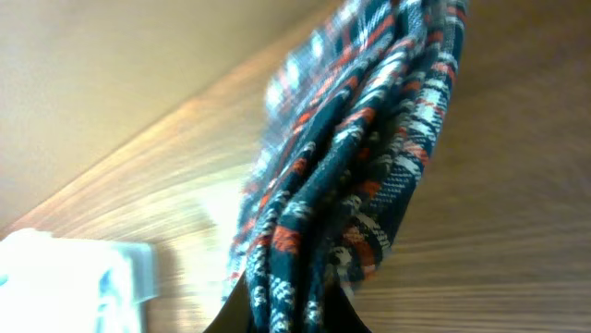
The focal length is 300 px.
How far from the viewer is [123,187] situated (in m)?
0.451

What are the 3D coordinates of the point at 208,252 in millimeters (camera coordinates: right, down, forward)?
(-92, 95, 324)

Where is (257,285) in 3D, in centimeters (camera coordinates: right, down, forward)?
(-0.9, 2.9, 7.2)

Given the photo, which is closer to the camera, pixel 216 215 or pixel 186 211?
pixel 216 215

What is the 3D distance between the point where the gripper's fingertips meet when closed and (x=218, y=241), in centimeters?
24.1

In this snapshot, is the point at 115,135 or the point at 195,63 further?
the point at 115,135

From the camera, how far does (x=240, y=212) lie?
11.78 inches

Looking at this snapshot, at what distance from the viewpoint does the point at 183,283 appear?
0.341 metres

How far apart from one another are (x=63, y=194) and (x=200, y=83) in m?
0.435

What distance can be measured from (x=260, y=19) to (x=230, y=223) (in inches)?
8.00

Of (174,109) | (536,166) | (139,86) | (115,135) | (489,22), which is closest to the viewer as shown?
(536,166)

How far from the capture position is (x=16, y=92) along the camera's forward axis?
1.006 ft

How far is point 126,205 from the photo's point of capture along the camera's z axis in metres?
0.437

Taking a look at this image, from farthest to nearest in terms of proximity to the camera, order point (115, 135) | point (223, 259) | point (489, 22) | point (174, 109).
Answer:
point (115, 135), point (174, 109), point (223, 259), point (489, 22)

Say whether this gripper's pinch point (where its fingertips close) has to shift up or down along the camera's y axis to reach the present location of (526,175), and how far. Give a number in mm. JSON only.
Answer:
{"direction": "up", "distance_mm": 29}

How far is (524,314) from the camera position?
0.169 metres

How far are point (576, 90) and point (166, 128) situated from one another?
1.336ft

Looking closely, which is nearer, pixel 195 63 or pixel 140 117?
pixel 195 63

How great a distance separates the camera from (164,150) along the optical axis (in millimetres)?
400

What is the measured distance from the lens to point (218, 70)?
0.343 m

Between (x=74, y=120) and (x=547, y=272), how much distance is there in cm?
48.9

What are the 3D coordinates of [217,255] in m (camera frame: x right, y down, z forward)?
(-0.080, 0.095, 0.316)

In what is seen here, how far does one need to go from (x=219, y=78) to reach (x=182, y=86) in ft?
0.154

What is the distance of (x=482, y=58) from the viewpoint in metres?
0.200

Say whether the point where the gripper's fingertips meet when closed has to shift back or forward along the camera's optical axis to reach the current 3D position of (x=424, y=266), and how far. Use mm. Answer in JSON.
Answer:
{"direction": "forward", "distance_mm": 107}

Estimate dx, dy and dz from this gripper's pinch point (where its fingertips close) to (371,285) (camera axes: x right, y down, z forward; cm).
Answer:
(5.8, 5.4, 12.6)

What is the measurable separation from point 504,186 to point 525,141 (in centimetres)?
3.0
